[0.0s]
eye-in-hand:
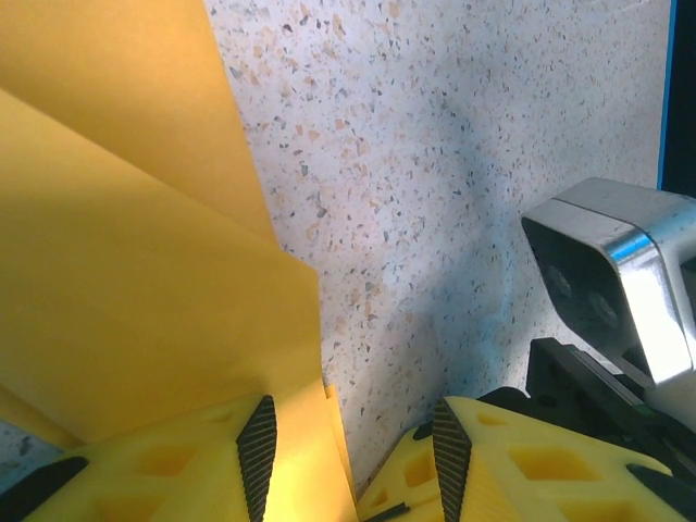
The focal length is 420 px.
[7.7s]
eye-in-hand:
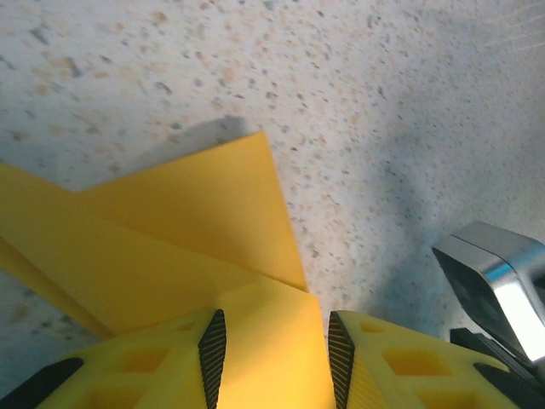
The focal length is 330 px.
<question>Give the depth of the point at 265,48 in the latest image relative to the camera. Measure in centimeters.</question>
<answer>11.5 cm</answer>
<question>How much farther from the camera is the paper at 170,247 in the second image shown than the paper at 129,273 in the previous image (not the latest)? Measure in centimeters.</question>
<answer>2.1 cm</answer>
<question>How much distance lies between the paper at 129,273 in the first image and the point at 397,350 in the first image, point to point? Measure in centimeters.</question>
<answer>8.8 cm</answer>
